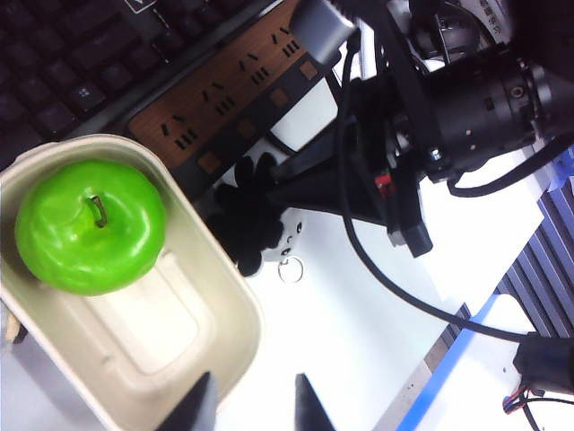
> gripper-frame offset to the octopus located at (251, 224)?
Left: 0.9 inches, then down: 2.7 inches, then forward: 7.5 inches.
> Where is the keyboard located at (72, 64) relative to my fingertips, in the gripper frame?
Left: 5.1 inches, then up: 1.5 inches, then forward: 7.9 inches.
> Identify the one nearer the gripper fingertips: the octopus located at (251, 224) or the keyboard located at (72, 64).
The octopus.
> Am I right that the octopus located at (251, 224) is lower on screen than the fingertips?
No.
